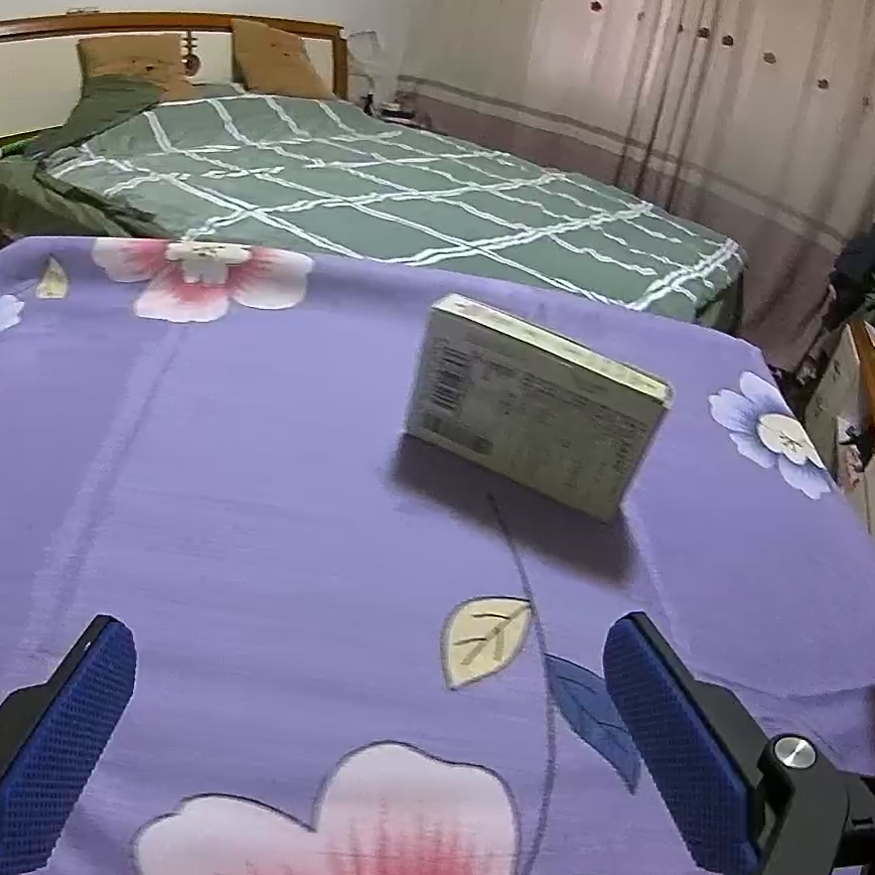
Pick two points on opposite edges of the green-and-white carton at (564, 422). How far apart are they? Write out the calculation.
Physical span: about 11.7 cm
Edge pixels: (418, 358), (645, 457)
Span in pixels = sqrt((645 - 418)^2 + (457 - 358)^2) = 248 px
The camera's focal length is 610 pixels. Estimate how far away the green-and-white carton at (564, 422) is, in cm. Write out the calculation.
Depth = focal length * physical span / span in pixels = 610 * 11.7 / 248 = 28.8 cm
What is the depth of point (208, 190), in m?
1.23
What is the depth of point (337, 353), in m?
0.37
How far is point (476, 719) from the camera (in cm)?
19.4
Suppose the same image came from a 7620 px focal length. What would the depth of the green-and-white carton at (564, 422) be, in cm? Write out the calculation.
Depth = focal length * physical span / span in pixels = 7620 * 11.7 / 248 = 359.5 cm
